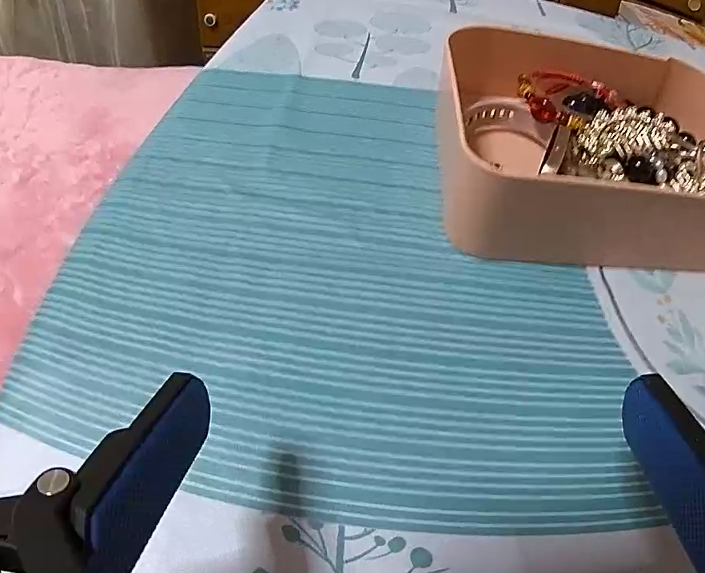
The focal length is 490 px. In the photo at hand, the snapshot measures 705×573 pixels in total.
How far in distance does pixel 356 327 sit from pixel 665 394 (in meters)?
0.108

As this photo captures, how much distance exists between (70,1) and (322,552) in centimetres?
133.1

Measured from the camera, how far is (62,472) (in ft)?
0.247

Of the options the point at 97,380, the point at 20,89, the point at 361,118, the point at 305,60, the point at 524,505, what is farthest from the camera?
the point at 20,89

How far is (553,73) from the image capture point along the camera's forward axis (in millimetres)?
243

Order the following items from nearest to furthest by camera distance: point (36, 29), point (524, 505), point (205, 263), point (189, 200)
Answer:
point (524, 505), point (205, 263), point (189, 200), point (36, 29)

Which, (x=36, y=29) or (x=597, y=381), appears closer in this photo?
(x=597, y=381)

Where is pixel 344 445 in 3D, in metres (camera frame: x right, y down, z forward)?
(-0.003, 0.050, 0.149)

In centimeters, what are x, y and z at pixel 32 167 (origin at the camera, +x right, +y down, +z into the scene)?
(-32.2, -10.7, 40.3)

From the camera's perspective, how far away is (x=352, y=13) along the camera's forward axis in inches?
12.93

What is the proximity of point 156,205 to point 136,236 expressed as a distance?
0.019 metres

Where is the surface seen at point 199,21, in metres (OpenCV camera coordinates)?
(-0.401, -0.643, 1.058)

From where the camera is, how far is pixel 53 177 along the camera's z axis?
395 millimetres

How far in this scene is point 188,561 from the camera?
0.125 m

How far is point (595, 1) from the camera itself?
0.797 meters

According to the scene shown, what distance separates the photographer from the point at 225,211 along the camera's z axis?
20.6 centimetres

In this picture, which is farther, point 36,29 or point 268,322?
point 36,29

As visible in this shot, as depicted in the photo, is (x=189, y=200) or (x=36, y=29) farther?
(x=36, y=29)

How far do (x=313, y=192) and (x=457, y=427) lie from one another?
4.64 inches

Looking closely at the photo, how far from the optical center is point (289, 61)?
0.284 m

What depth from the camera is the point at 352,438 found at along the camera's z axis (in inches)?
5.93

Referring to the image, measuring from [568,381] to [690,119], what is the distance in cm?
20.4

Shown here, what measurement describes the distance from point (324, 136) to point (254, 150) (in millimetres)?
36
